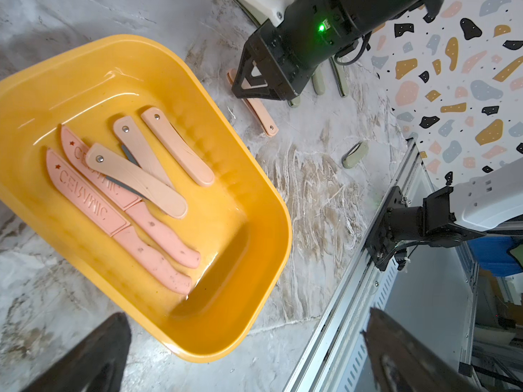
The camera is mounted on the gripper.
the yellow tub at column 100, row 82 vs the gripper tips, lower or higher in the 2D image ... Higher
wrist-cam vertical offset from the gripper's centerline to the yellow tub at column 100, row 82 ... Up: 2.7 in
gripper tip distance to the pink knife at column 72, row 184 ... 7.5 in
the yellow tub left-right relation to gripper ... Left
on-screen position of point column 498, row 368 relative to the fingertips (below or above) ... Below
